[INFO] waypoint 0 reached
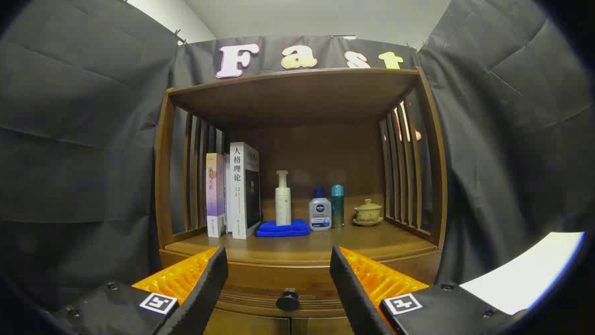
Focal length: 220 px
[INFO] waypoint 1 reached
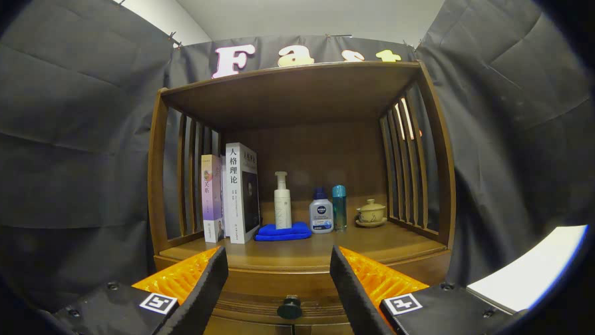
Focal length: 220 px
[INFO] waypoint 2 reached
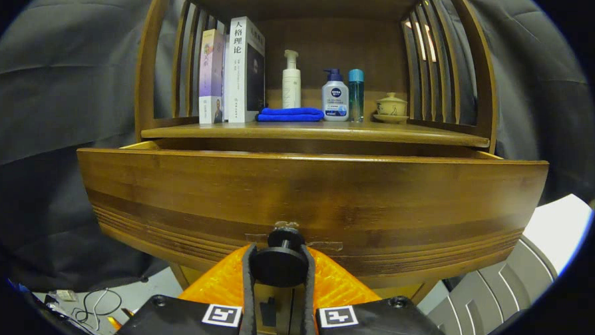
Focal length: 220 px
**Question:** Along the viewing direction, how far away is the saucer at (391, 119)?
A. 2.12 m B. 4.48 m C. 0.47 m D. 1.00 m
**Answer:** C

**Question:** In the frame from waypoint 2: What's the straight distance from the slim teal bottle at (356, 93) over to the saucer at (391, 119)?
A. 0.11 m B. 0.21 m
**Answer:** A

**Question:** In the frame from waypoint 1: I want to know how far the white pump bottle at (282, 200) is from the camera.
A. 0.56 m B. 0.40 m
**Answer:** A

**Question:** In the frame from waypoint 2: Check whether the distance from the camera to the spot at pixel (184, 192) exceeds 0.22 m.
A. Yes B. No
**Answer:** B

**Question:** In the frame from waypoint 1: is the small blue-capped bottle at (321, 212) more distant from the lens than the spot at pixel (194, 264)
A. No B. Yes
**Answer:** B

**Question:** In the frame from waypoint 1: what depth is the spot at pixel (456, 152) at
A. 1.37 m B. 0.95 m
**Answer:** B

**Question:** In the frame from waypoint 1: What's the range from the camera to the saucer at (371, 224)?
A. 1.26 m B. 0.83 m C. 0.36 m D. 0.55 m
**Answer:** D

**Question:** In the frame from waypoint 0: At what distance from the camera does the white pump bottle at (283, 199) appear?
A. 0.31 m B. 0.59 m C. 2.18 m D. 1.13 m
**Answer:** B

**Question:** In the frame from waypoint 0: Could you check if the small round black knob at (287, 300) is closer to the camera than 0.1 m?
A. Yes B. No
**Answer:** B

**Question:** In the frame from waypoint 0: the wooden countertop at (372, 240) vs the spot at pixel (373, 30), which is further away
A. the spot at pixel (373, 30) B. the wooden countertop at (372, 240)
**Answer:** A

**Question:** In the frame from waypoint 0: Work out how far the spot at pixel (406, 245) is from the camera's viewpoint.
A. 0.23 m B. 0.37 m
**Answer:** B

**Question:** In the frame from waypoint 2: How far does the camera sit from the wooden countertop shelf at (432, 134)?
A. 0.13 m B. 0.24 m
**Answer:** B

